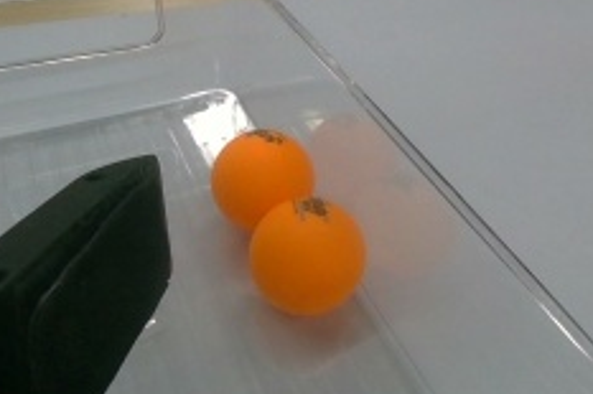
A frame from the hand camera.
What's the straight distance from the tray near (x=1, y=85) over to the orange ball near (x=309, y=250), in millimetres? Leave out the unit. 201
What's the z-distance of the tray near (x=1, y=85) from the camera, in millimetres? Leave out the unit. 274
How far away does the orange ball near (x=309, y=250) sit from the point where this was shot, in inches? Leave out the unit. 6.9
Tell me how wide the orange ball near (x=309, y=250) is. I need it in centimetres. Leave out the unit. 3.8
